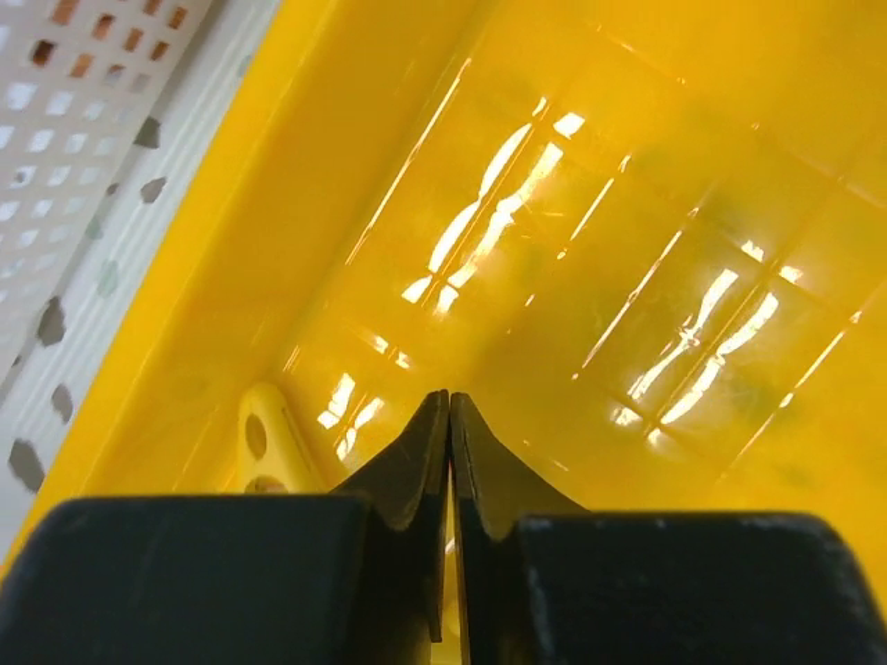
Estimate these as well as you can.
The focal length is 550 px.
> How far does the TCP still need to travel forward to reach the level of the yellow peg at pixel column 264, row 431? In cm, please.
Still 0.5 cm.
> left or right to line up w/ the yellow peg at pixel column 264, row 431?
Left.
